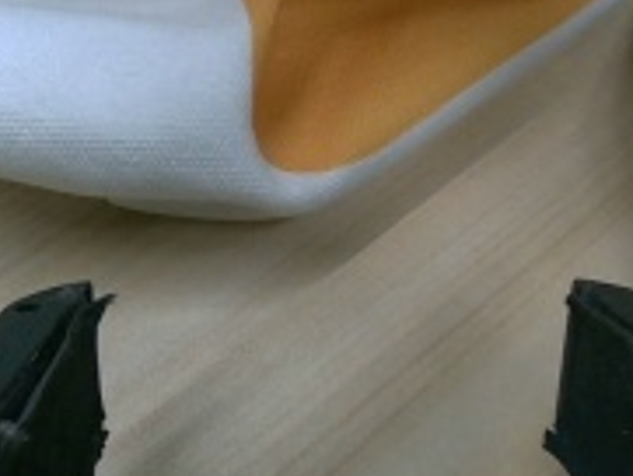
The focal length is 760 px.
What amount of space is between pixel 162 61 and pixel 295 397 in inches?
2.26

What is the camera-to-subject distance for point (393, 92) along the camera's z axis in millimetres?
131

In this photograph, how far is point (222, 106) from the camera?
0.114 meters

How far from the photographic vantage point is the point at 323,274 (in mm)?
135

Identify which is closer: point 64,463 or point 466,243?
point 64,463

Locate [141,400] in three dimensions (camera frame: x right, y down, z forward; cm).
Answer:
(-2.9, 2.7, 12.3)

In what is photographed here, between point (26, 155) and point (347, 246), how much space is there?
0.190ft

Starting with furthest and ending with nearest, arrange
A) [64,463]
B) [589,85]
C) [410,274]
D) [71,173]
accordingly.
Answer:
[589,85] → [410,274] → [71,173] → [64,463]

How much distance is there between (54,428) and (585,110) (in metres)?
0.121

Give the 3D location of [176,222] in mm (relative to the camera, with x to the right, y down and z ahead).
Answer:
(-26, -3, 139)

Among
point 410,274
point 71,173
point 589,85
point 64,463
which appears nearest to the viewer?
point 64,463

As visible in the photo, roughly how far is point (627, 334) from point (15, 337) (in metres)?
0.065

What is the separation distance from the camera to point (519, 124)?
6.03 inches

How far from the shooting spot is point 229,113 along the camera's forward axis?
11.4 cm

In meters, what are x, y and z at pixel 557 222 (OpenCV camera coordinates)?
(0.044, -0.003, 0.143)

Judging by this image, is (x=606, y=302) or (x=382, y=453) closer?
(x=606, y=302)

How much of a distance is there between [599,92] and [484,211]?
38mm

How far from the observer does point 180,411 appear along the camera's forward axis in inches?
4.81

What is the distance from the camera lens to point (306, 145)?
0.123 metres

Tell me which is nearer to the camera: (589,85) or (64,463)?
(64,463)

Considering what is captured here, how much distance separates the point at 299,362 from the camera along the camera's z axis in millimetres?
127

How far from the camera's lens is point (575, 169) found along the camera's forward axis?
14.9 cm

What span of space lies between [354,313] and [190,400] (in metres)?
0.032
